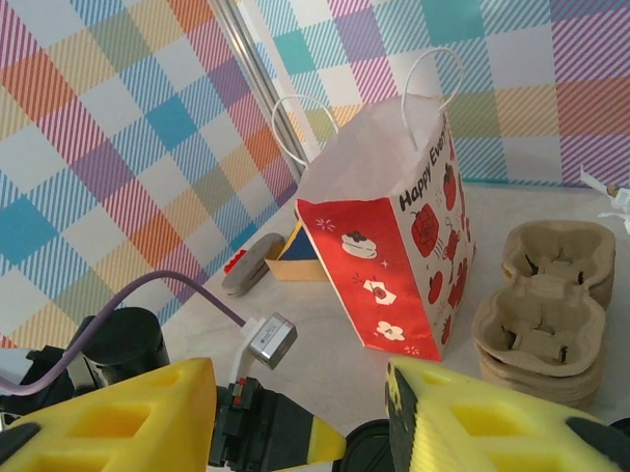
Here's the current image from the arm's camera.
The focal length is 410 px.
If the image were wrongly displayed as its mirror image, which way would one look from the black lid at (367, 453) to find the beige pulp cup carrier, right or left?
left
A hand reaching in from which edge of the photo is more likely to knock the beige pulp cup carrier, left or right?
right
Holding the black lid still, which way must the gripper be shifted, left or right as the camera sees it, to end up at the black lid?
right
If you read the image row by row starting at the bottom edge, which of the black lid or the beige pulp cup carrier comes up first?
the black lid
